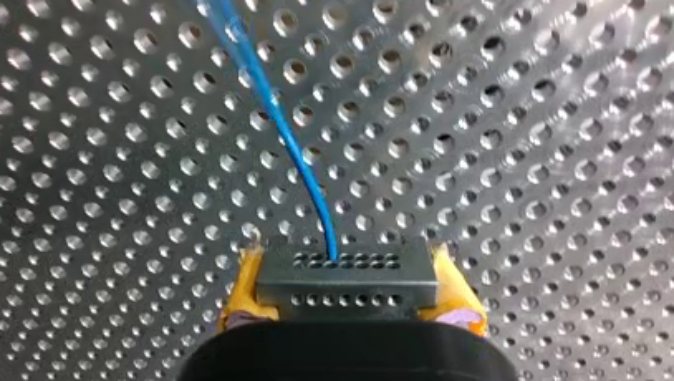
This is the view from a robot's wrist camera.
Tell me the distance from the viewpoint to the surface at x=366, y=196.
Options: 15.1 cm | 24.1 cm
24.1 cm
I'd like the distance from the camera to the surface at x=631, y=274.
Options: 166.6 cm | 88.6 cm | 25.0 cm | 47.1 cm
25.0 cm
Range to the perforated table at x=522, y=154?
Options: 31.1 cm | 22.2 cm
22.2 cm
